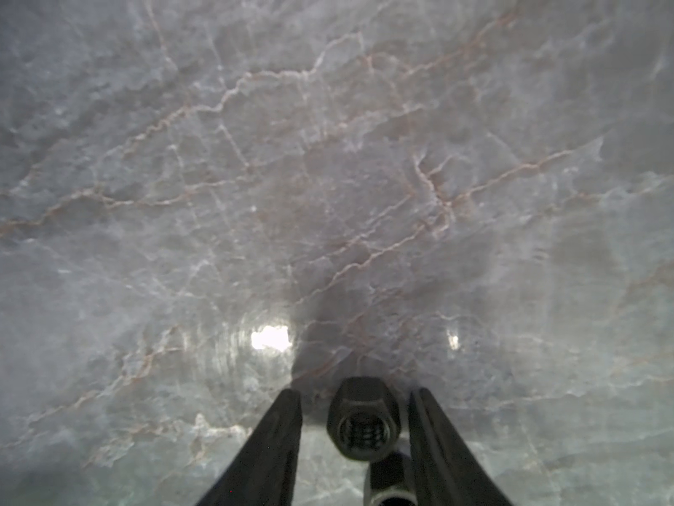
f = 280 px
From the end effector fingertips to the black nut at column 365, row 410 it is 1.6 cm.
